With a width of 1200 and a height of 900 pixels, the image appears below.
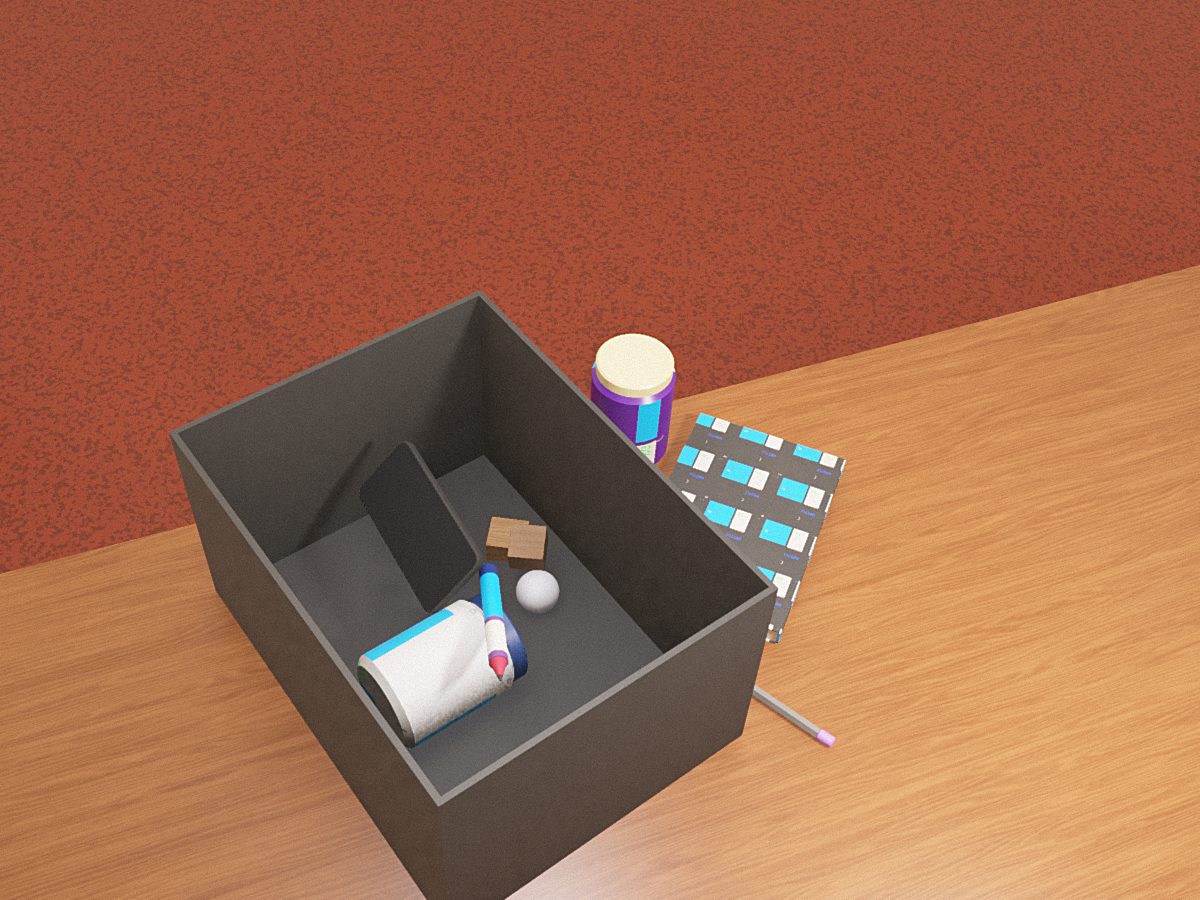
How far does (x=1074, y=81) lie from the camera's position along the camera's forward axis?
2.985 metres

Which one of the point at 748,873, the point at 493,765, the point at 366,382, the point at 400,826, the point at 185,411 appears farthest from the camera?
the point at 185,411

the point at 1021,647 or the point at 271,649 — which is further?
the point at 1021,647

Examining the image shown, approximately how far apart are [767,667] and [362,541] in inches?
15.78

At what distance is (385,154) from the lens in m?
2.696

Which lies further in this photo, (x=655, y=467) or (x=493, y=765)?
(x=655, y=467)

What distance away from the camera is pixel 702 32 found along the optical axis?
10.005ft

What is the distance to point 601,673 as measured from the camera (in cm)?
119.2

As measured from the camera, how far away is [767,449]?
135.5 centimetres

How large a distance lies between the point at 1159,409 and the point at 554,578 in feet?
2.314

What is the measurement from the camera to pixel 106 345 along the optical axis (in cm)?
230.5

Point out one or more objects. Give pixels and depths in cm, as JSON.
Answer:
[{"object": "ball", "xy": [537, 591], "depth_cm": 120.3}, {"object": "marker", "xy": [493, 619], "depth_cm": 109.5}]

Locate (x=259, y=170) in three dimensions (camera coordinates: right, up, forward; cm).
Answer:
(-67.6, 55.4, 264.4)

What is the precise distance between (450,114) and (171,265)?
2.270 feet

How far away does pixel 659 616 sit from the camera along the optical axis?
118.0 cm

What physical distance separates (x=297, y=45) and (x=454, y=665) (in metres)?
2.202

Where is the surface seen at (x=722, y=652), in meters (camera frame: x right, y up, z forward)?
(0.093, -0.153, 1.007)

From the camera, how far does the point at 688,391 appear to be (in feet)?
7.528
